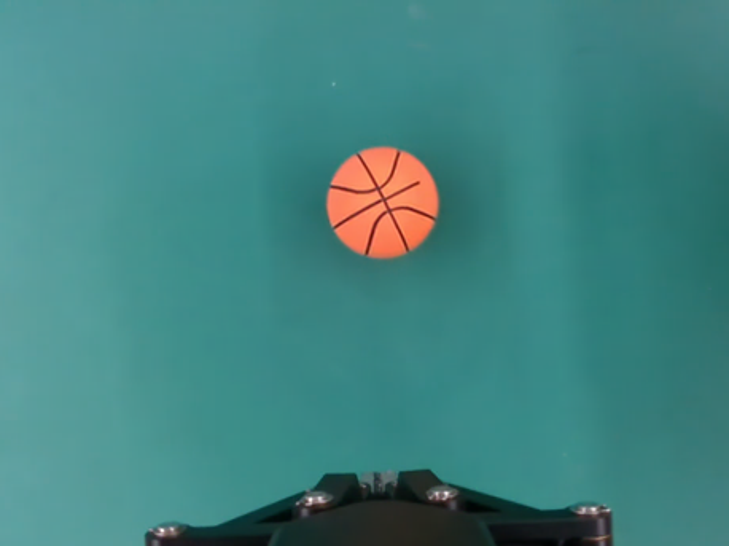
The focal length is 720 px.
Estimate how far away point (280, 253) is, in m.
0.43
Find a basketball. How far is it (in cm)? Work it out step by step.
Position in the image: (382, 196)
Edges: (343, 163), (421, 241)
Span in the image = √((421 − 343)² + (241 − 163)²) = 110 px
True span ≈ 5.8 cm
Distance from the camera = focal length × true span / span in the image = 720 × 5.8 / 110 = 38.0 cm
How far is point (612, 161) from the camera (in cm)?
42.5
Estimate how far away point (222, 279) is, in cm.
42.8
